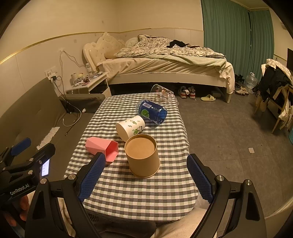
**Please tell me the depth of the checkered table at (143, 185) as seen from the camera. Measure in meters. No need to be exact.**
0.26 meters

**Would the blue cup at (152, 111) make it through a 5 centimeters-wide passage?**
no

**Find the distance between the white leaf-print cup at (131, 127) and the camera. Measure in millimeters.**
344 millimeters

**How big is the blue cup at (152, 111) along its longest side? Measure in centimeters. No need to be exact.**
12 centimeters

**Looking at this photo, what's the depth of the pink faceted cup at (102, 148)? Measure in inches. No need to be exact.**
11 inches

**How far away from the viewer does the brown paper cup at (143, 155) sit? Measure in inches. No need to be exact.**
9 inches

